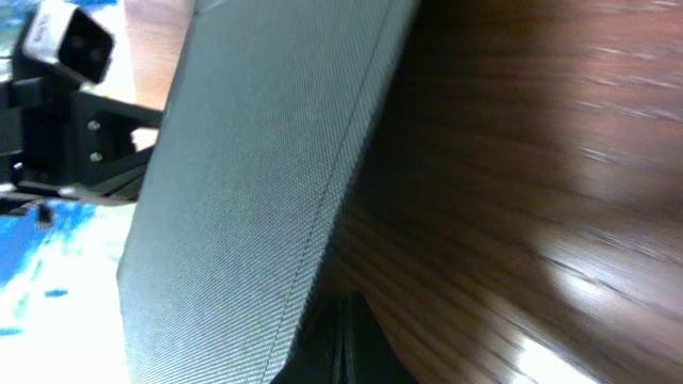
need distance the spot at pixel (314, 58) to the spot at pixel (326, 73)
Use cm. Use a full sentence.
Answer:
The actual distance between the spot at pixel (314, 58) and the spot at pixel (326, 73) is close to 0.9 centimeters.
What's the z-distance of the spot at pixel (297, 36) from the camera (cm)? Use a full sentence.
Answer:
The range from the camera to the spot at pixel (297, 36) is 10.9 centimeters.
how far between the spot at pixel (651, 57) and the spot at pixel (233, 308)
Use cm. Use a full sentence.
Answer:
The vector from the spot at pixel (651, 57) to the spot at pixel (233, 308) has a length of 10.9 centimeters.
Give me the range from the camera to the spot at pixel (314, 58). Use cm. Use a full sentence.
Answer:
Along the camera's viewing axis, the spot at pixel (314, 58) is 9.8 centimeters out.
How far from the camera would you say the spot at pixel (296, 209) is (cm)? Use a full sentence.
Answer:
From the viewpoint of this photo, the spot at pixel (296, 209) is 9.1 centimeters away.
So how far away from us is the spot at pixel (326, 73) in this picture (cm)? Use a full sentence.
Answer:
The camera sees the spot at pixel (326, 73) at a depth of 9.2 centimeters.
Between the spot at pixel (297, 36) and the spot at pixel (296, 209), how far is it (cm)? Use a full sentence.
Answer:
In the real scene, the spot at pixel (296, 209) and the spot at pixel (297, 36) are separated by 5.6 centimeters, point to point.
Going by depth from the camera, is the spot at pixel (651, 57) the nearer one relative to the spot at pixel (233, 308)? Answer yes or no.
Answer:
Yes
